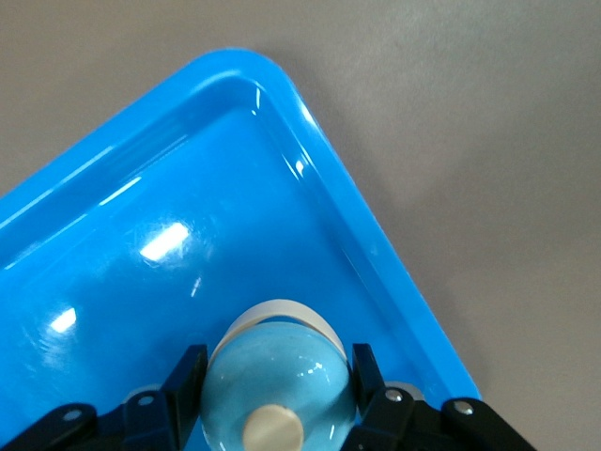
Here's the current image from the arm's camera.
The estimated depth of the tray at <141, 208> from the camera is twenty-two centimetres.
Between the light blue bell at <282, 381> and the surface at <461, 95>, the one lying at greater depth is the surface at <461, 95>.
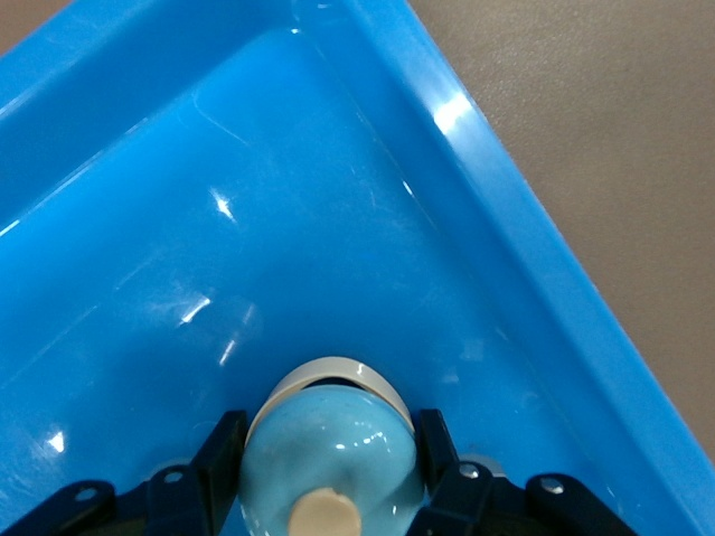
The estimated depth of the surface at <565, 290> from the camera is twelve centimetres.
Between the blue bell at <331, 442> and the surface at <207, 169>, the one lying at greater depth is the surface at <207, 169>.
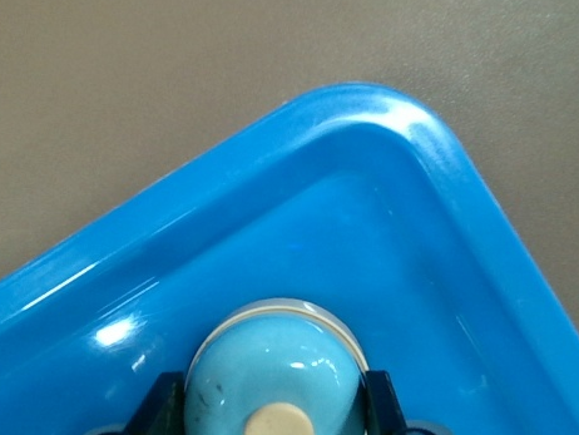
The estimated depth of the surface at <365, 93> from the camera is fifteen centimetres.
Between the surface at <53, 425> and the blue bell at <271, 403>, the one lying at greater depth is the surface at <53, 425>.
